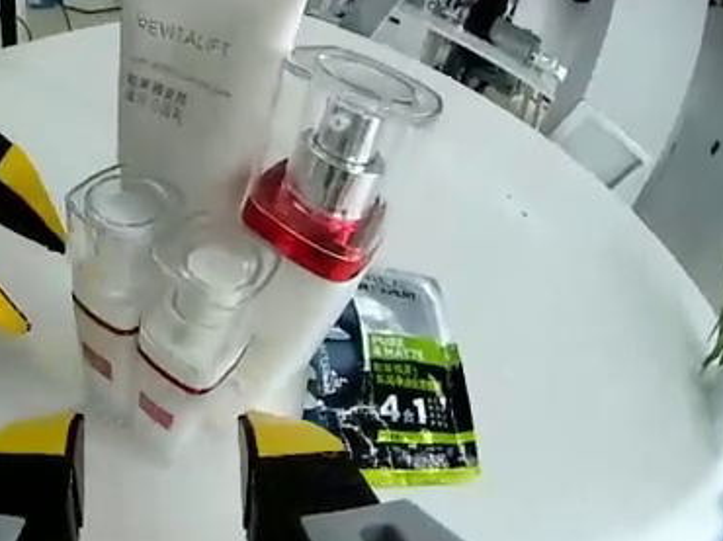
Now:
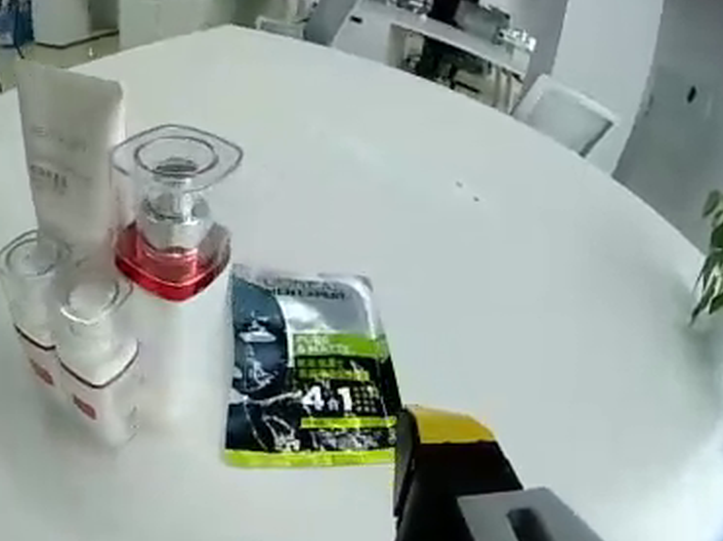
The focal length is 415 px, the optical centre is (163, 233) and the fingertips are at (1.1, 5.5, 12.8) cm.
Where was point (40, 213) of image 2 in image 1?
[129, 144]
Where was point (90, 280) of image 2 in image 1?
[216, 241]
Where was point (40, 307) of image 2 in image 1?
[125, 273]
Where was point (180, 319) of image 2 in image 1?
[320, 305]
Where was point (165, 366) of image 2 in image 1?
[268, 362]
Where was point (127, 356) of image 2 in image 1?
[235, 352]
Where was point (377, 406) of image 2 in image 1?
[448, 421]
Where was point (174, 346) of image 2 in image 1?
[293, 339]
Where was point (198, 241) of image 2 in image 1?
[363, 205]
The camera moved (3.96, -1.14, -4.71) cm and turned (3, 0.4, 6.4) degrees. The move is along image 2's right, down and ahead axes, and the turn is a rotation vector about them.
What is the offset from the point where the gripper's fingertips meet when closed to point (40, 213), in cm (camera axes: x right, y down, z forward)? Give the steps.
Same point in image 1: (129, 144)
Lens distortion: small
Without the rotation = (129, 144) rotated by (-3, -0.4, -6.4) degrees = (118, 171)
Shift in x = 118 - 40 = 78 px
Pixels from centre = 118 - 163 = -45 px
Depth = (focal length · move right - pixels from centre · move ahead) / shift = (415 · 3.96 - (-45) · (-4.71)) / 78 = (1643.4 - 211.95) / 78 = 1431.45 / 78 = 18.4 cm
Right of the camera ≈ -5.6 cm
Down from the camera ≈ -0.9 cm
From the fingertips = (right, down, depth) - fingertips = (-5.6, -0.9, 18.4) - (1.1, 5.5, 12.8) = (-6.7, -6.4, 5.6) cm
Would the fingertips close on that exact spot? no
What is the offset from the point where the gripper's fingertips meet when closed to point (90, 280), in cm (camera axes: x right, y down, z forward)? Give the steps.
Same point in image 1: (216, 241)
Lens distortion: small
Without the rotation = (216, 241) rotated by (-3, -0.4, -6.4) degrees = (215, 257)
Shift in x = 215 - 90 = 125 px
Pixels from centre = 215 - 163 = 52 px
Depth = (focal length · move right - pixels from centre · move ahead) / shift = (415 · 3.96 - 52 · (-4.71)) / 125 = (1643.4 - (-244.92)) / 125 = 1888.32 / 125 = 15.1 cm
Right of the camera = (x - centre x) · depth / focal length = (90 - 163) · 15.1 / 415 = -2.7 cm
Down from the camera = (y - centre y) · depth / focal length = (280 - 233) · 15.1 / 415 = 1.7 cm
From the fingertips = (right, down, depth) - fingertips = (-2.7, 1.7, 15.1) - (1.1, 5.5, 12.8) = (-3.8, -3.8, 2.3) cm
Would the fingertips close on that exact spot? no
